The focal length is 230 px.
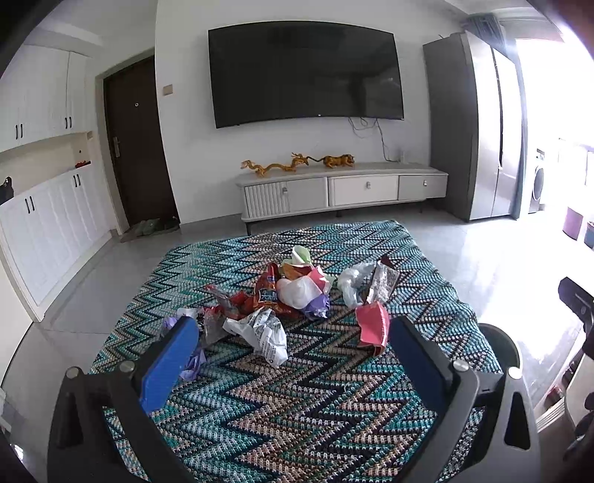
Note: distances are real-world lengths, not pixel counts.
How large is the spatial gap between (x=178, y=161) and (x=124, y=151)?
1.099 meters

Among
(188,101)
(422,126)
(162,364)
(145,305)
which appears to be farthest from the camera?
(422,126)

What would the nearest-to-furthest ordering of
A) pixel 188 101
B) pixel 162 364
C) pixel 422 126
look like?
pixel 162 364, pixel 188 101, pixel 422 126

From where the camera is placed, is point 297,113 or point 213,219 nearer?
point 297,113

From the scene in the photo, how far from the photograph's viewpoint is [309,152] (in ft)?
5.610

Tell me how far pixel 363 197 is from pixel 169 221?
186.1cm

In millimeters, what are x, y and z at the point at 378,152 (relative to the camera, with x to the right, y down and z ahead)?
(749, -874, 1800)

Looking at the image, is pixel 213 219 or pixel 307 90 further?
pixel 213 219

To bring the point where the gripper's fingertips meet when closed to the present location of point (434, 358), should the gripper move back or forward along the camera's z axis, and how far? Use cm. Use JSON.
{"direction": "back", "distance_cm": 6.6}

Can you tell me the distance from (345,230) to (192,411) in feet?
1.548

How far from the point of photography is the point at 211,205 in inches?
71.00

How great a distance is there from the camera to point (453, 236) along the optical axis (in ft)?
4.630

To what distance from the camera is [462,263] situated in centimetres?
112.1

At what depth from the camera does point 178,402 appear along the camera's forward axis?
0.197 meters

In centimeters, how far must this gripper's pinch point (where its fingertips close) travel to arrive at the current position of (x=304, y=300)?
15.6

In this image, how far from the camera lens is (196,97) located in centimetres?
136.3

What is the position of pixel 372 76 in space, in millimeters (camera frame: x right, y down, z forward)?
(657, -1446, 1403)

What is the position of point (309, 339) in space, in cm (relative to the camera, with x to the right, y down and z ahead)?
(2.0, 11.4, 27.8)

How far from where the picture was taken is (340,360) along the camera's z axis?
244 mm

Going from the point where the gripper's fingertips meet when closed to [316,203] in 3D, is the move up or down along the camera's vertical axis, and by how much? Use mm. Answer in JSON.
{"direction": "up", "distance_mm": 376}

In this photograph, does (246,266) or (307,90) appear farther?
(307,90)

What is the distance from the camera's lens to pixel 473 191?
1.434m

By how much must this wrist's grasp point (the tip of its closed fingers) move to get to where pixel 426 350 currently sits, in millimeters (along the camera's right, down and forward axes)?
(50, 3, -61)

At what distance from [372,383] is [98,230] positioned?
2785mm

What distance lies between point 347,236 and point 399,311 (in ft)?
0.795

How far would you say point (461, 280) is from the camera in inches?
39.42

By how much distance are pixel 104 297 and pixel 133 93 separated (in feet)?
7.051
